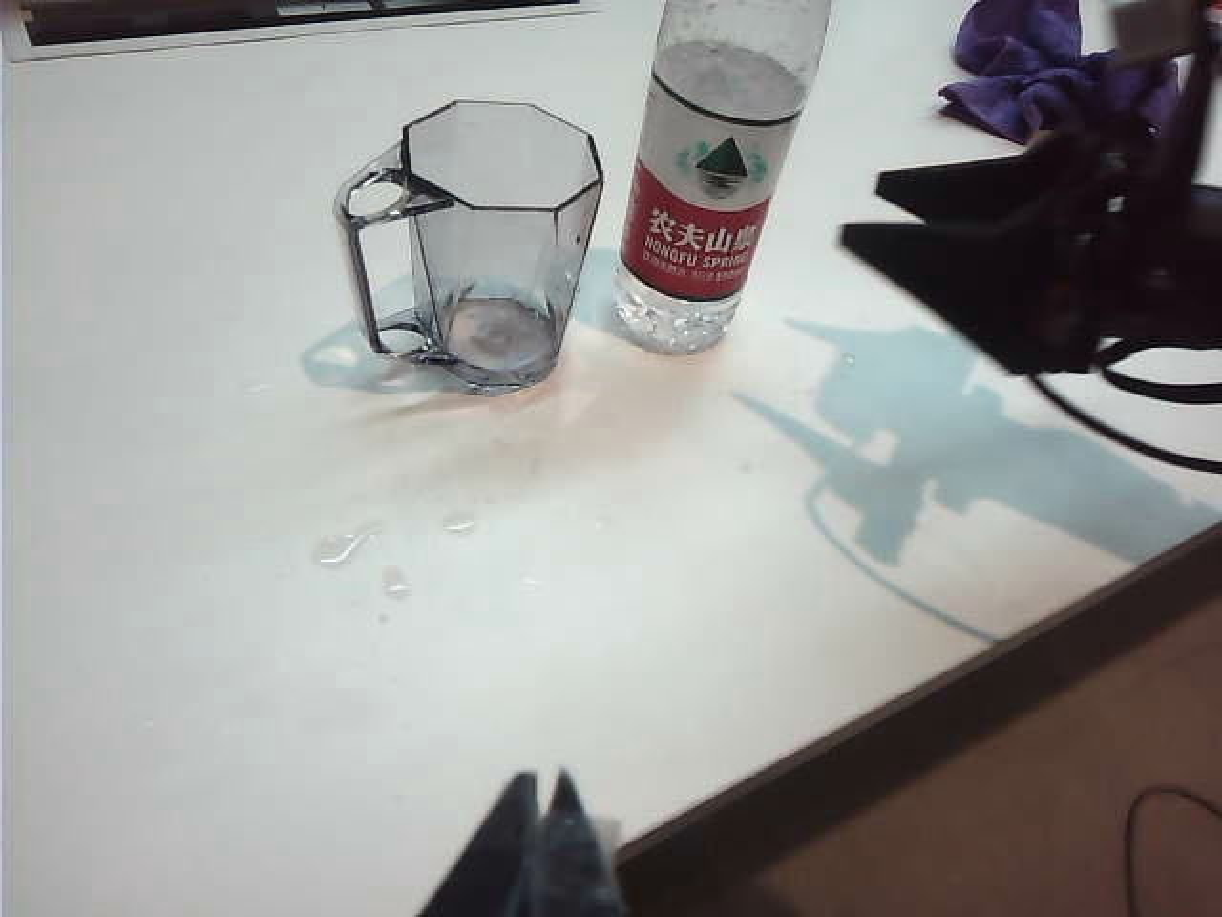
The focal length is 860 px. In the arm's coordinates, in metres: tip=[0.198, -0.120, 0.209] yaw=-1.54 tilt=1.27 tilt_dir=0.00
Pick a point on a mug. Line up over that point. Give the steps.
Mug: at (493, 182)
Where the gripper would land: below the image
Offset right in the image ≈ -0.041 m
Offset up in the image ≈ 0.313 m
Image right, in the arm's axes = (cos(yaw), sin(yaw)) = (cos(-1.54), sin(-1.54)) = (0.031, -1.000)
Image up, in the arm's axes = (-sin(yaw), cos(yaw)) = (1.000, 0.031)
Move = offset right × image right + offset up × image up = -0.041 × (0.031, -1.000) + 0.313 × (1.000, 0.031) = (0.312, 0.051) m
Target = tip + move = (0.198, -0.120) + (0.312, 0.051) = (0.510, -0.069) m
Length of the move = √(0.312² + 0.051²) = 0.316 m
Lined up already (within 0.02 m)? 0.316 ≥ 0.02, so no
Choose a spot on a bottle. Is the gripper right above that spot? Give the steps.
Bottle: at (736, 62)
Where the gripper would land: below the image
Offset right in the image ≈ 0.054 m
Offset up in the image ≈ 0.317 m
Image right, in the arm's axes = (cos(yaw), sin(yaw)) = (cos(-1.54), sin(-1.54)) = (0.031, -1.000)
Image up, in the arm's axes = (-sin(yaw), cos(yaw)) = (1.000, 0.031)
Move = offset right × image right + offset up × image up = 0.054 × (0.031, -1.000) + 0.317 × (1.000, 0.031) = (0.319, -0.044) m
Target = tip + move = (0.198, -0.120) + (0.319, -0.044) = (0.517, -0.164) m
Length of the move = √(0.319² + (-0.044)²) = 0.322 m
Lined up (within 0.02 m)? 0.322 ≥ 0.02, so no
